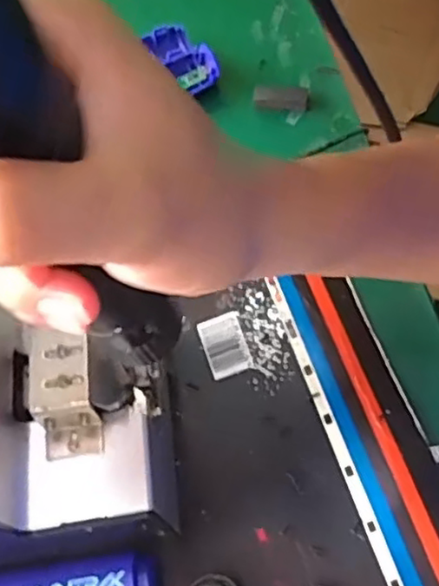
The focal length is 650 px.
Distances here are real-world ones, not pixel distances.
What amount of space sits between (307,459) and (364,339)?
0.266 ft

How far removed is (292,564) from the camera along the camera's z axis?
33.8 centimetres

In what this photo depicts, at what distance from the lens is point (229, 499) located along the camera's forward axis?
362 millimetres

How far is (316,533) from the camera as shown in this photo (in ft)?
1.129

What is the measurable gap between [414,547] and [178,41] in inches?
15.67

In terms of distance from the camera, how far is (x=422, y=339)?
38.7 centimetres

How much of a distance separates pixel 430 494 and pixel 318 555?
2.76 inches

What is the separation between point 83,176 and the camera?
0.159 m

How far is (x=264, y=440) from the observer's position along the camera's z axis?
1.232ft

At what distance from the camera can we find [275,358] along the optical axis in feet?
1.300

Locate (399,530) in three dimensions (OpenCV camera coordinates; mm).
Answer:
(98, 130, 336)

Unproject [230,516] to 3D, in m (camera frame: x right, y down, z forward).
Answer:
(0.007, 0.124, 0.356)

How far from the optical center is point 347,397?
374mm

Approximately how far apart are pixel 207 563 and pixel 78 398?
0.124 meters

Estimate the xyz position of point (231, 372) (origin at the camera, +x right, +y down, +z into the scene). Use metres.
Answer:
(0.008, 0.049, 0.397)

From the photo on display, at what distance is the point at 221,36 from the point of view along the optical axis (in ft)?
1.798

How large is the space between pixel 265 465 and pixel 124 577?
9.7 centimetres
